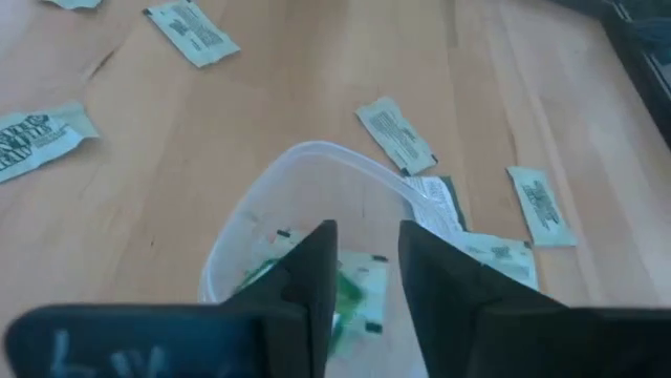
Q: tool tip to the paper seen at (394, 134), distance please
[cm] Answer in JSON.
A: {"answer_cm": 13.9}
